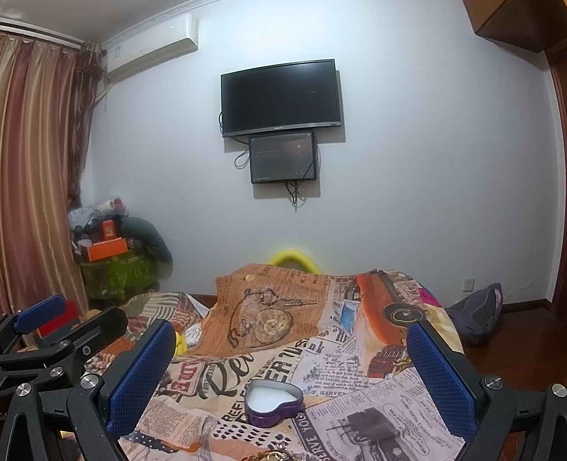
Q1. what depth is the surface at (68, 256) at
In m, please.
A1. about 1.541 m

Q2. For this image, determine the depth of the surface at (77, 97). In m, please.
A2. about 1.626 m

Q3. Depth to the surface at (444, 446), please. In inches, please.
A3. about 9.8 in

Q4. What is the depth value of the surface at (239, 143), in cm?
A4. about 171.0 cm

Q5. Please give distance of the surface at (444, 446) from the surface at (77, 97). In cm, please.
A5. about 280.3 cm

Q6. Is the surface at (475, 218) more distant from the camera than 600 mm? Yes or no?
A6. yes

